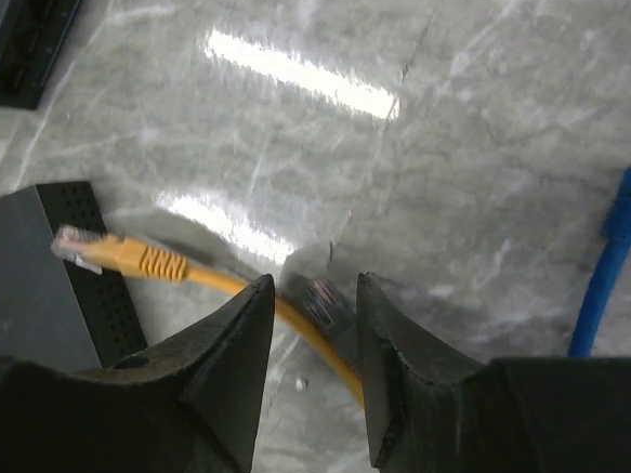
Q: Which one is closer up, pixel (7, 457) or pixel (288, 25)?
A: pixel (7, 457)
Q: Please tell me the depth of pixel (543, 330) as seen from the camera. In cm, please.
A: about 13.9 cm
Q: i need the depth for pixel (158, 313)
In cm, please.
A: about 17.6 cm
